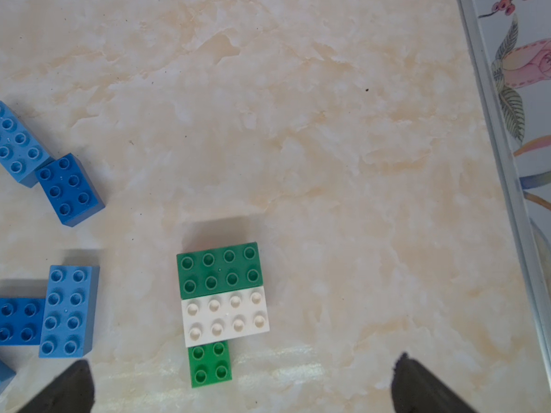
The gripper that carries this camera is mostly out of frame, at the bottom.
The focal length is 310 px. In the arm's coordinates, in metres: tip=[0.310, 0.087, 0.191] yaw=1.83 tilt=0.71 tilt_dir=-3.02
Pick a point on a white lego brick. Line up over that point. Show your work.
White lego brick: pixel (225, 315)
Going straight down, the gripper lands at: (224, 328)
Gap right in the picture ≈ 0.000 m
Gap up in the picture ≈ 0.008 m
Picture right, in the arm's axes = (cos(yaw), sin(yaw)) = (cos(1.83), sin(1.83)) = (-0.256, 0.967)
Picture up, in the arm's axes = (-sin(yaw), cos(yaw)) = (-0.967, -0.256)
Move = gap right × picture right + gap up × picture up = 0.000 × (-0.256, 0.967) + 0.008 × (-0.967, -0.256) = (-0.008, -0.002) m
New position = tip + move = (0.310, 0.087) + (-0.008, -0.002) = (0.302, 0.085) m
Length of the move = √((-0.008)² + (-0.002)²) = 0.008 m
Lined up before the move (within 0.02 m)? 0.008 < 0.02, so yes
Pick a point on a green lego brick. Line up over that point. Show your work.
Green lego brick: pixel (225, 269)
Going straight down, the gripper lands at: (224, 328)
Gap right in the picture ≈ -0.001 m
Gap up in the picture ≈ 0.041 m
Picture right, in the arm's axes = (cos(yaw), sin(yaw)) = (cos(1.83), sin(1.83)) = (-0.256, 0.967)
Picture up, in the arm's axes = (-sin(yaw), cos(yaw)) = (-0.967, -0.256)
Move = gap right × picture right + gap up × picture up = -0.001 × (-0.256, 0.967) + 0.041 × (-0.967, -0.256) = (-0.039, -0.011) m
New position = tip + move = (0.310, 0.087) + (-0.039, -0.011) = (0.271, 0.076) m
Length of the move = √((-0.039)² + (-0.011)²) = 0.041 m
Lined up before the move (within 0.02 m)? 0.041 ≥ 0.02, so no
